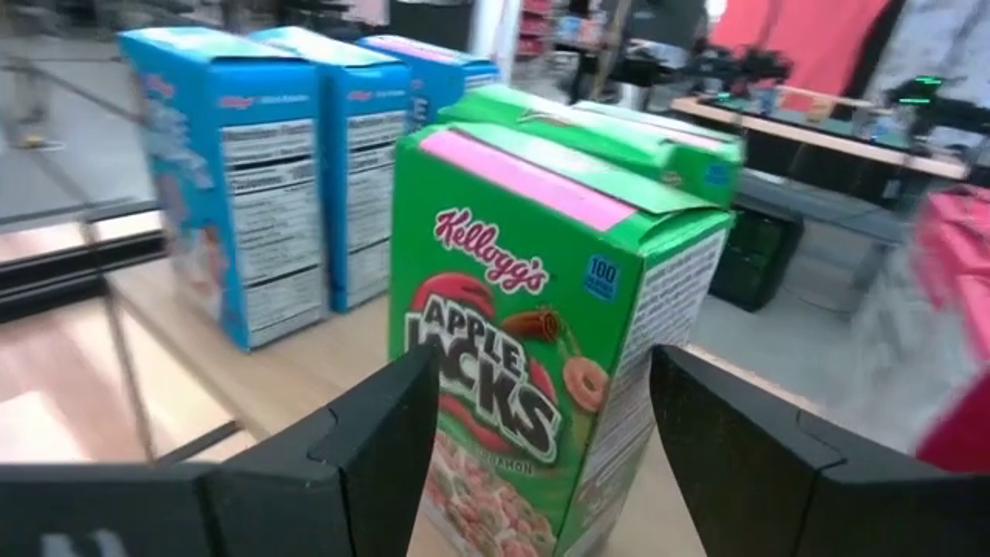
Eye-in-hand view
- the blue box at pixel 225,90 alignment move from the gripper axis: Left: 10.8 cm, then up: 5.8 cm
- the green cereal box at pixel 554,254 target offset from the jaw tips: Right: 0.0 cm, then up: 2.5 cm, then forward: 0.3 cm
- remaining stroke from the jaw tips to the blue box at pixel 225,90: 9.2 cm
